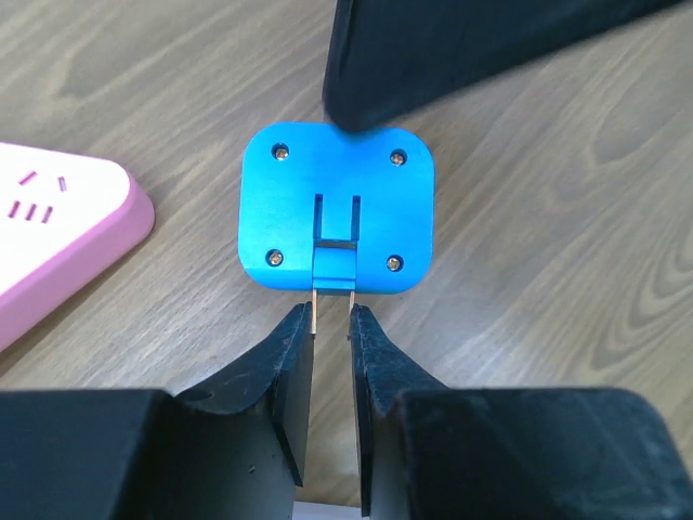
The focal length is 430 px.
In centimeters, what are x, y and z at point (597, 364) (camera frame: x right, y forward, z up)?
(12.2, 20.7, -4.8)

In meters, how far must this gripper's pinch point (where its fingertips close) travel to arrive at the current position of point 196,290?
0.08

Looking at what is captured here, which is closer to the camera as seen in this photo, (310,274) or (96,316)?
(310,274)

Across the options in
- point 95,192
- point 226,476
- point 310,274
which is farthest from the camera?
point 95,192

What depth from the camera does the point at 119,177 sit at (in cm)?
17.2

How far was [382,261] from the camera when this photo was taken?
0.14m

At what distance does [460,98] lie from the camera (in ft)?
0.73

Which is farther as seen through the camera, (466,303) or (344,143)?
(466,303)

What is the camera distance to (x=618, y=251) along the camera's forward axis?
0.22 m

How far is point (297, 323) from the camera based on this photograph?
122mm

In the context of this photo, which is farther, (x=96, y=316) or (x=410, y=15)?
(x=96, y=316)

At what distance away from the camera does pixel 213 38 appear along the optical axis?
21.8 cm

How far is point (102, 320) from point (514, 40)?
0.638 ft

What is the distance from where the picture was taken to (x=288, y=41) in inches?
8.70

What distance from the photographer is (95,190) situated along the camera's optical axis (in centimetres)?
16.9

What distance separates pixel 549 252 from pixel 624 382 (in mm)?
73

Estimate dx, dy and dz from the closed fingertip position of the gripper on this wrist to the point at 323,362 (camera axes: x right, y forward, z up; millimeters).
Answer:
(-6, 47, -28)

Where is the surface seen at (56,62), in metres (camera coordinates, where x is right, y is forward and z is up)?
(-0.146, 0.209, 0.102)

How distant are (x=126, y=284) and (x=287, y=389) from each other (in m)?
0.14

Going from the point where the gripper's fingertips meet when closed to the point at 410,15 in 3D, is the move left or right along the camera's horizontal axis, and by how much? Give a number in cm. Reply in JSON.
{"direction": "right", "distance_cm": 1.8}

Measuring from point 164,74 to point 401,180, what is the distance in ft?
0.49

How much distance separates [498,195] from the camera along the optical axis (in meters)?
0.22

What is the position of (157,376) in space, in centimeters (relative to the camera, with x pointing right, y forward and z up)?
(-8.6, 18.9, -5.0)

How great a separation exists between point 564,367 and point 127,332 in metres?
0.21

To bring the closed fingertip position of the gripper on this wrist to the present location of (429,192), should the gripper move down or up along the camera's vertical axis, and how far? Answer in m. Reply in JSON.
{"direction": "up", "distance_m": 0.041}

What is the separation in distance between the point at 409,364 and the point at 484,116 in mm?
176

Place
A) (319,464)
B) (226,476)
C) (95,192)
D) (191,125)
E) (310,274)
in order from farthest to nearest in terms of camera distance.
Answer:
1. (191,125)
2. (319,464)
3. (95,192)
4. (310,274)
5. (226,476)
